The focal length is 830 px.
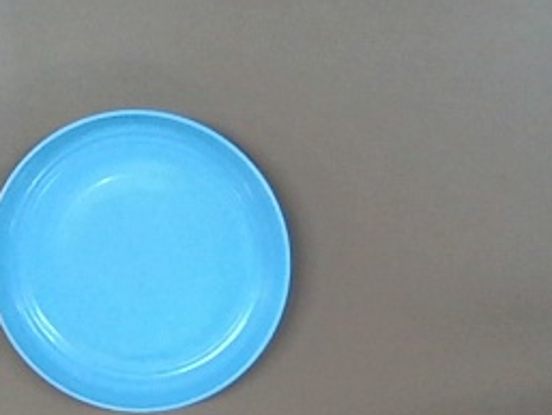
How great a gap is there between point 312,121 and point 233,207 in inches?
2.96

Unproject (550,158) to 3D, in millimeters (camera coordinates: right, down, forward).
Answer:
(177, -30, 565)

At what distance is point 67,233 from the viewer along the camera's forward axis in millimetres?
544

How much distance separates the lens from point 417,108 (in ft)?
1.829

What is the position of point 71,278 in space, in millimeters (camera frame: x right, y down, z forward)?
(-137, 47, 546)

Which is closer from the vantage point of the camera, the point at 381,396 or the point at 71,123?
the point at 71,123

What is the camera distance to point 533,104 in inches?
22.11

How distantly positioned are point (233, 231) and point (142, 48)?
0.130 metres

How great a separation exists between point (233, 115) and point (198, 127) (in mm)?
30

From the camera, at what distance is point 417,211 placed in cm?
56.3

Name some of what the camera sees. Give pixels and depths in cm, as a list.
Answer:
- blue plate [138, 263]: 54.9 cm

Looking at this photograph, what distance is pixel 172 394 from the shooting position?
54.9cm

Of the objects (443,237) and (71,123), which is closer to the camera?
(71,123)

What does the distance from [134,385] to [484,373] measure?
241 mm

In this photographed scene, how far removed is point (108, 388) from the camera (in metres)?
0.548

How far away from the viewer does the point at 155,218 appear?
0.548m

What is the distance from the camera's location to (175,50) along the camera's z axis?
545 millimetres
